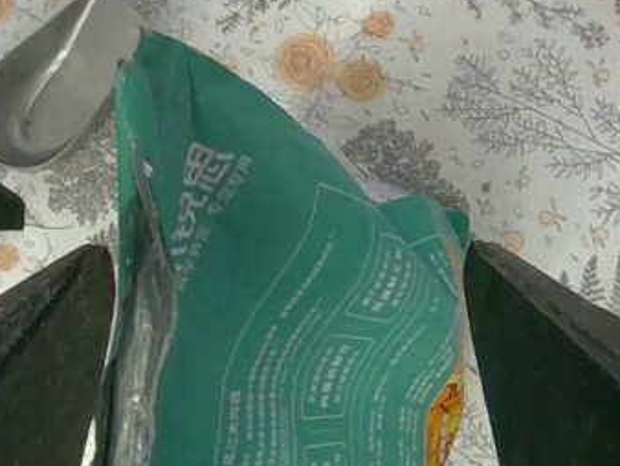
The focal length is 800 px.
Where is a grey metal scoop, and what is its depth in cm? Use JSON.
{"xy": [43, 94], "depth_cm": 56.5}
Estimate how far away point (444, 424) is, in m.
0.320
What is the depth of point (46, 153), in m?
0.558
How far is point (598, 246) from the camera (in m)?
0.488
